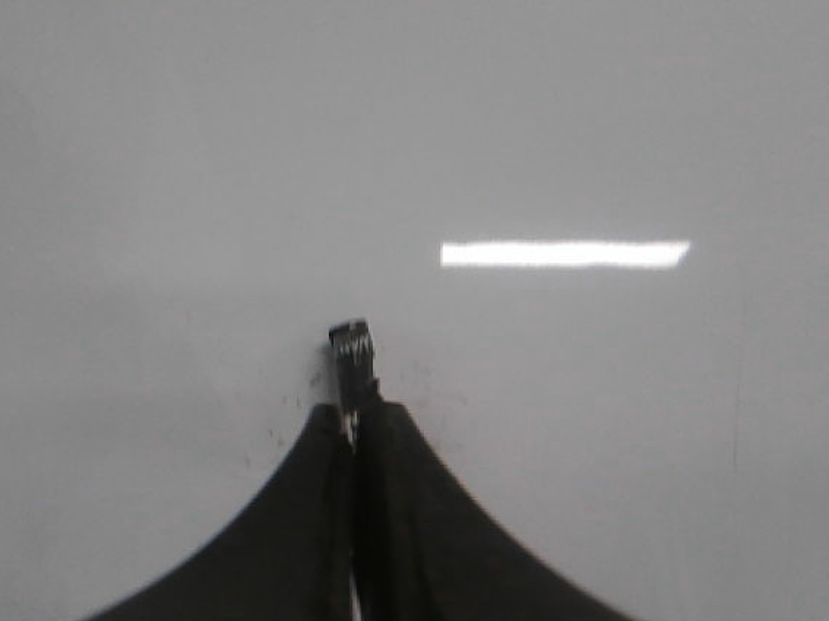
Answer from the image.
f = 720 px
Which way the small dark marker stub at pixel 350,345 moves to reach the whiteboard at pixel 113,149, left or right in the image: left.
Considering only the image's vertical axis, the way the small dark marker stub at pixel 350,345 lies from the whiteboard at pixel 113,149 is down.
